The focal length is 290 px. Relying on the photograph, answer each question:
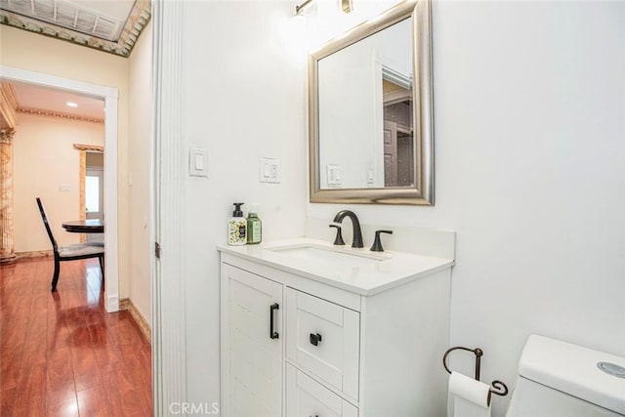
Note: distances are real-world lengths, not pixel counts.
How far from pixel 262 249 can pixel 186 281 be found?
1.12ft

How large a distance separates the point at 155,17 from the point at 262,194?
87cm

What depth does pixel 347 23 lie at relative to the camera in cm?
147

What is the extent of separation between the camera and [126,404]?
1554 mm

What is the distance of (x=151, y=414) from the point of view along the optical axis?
149 centimetres

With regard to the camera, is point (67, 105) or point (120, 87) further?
point (67, 105)

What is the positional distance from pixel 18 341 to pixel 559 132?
133 inches

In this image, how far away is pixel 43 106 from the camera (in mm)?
4723

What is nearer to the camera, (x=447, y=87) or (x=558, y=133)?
(x=558, y=133)

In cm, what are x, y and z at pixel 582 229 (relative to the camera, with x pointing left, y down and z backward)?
(-78, 6, -84)

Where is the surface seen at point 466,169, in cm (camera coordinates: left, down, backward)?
(-56, -14, -107)

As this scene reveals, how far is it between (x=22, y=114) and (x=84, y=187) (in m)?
1.42

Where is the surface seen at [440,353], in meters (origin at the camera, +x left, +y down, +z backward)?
(-0.46, 0.52, -1.05)

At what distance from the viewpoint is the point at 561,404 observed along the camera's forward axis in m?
0.68

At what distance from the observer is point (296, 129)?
1.62m

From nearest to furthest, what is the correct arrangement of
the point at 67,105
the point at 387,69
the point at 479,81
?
the point at 479,81, the point at 387,69, the point at 67,105

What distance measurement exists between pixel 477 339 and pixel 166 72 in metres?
1.56

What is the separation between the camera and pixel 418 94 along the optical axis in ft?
3.82

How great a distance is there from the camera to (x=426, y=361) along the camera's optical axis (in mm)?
963

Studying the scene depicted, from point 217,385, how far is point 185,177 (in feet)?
3.06

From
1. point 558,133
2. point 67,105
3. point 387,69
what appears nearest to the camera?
point 558,133

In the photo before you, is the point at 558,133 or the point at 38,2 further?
the point at 38,2

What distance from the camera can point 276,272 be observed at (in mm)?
1001
